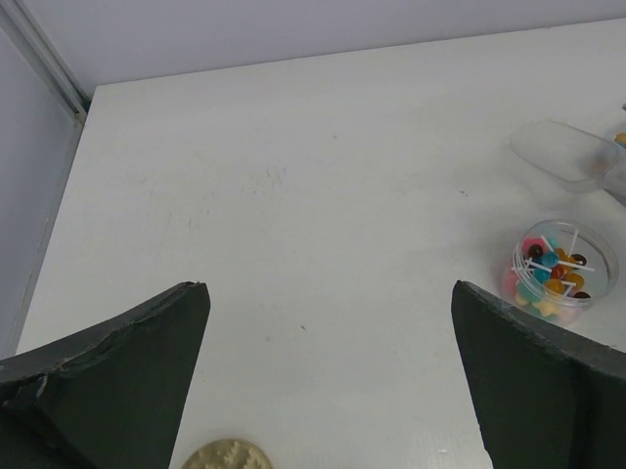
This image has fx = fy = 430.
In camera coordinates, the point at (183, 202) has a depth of five hundred twenty-nine millimetres.
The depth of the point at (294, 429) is three hundred sixty-eight millimetres.
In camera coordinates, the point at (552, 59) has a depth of five hundred ninety-four millimetres.
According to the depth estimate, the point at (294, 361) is four hundred two millimetres from the camera.
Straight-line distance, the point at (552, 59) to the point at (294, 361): five hundred fifty-four millimetres.
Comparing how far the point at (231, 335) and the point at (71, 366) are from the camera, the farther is the point at (231, 335).
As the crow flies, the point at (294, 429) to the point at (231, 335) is one hundred eleven millimetres.
